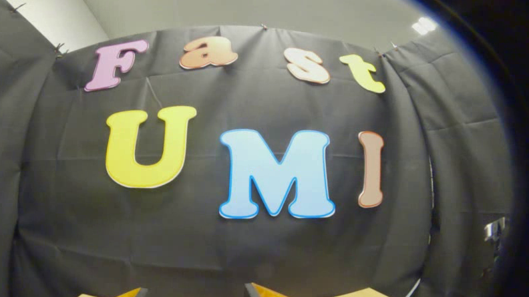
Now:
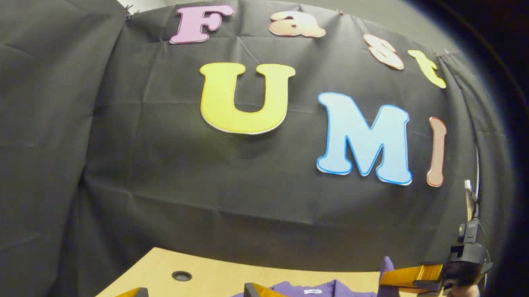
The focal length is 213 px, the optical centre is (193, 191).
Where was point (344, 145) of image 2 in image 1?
[249, 186]
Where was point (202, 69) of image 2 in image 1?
[108, 120]
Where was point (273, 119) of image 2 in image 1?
[171, 169]
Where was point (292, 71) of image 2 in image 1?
[193, 111]
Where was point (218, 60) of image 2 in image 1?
[125, 107]
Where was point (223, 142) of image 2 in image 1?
[129, 196]
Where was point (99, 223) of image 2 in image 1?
[37, 272]
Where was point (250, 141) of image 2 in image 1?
[154, 193]
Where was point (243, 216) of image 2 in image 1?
[152, 266]
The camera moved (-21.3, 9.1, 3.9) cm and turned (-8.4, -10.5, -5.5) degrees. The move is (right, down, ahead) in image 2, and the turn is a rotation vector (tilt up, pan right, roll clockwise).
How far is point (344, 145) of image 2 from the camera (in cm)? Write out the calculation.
Match in image 1: (249, 186)
Lens distortion: too large to triangulate
Estimated depth ≈ 60.5 cm
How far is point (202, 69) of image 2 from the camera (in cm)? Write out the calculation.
Match in image 1: (108, 120)
Lens distortion: too large to triangulate
Estimated depth ≈ 76.4 cm
